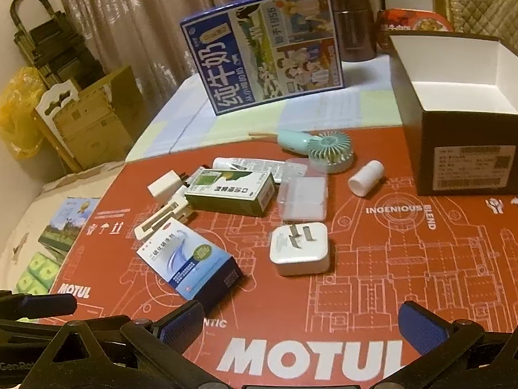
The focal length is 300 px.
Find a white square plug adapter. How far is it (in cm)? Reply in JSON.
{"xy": [300, 250], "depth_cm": 29.6}
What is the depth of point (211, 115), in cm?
60.0
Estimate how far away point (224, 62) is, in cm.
49.8
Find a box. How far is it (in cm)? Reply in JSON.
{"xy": [262, 48], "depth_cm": 48.4}
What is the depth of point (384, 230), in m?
0.326
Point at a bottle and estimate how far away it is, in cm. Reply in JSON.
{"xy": [351, 8], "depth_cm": 55.2}
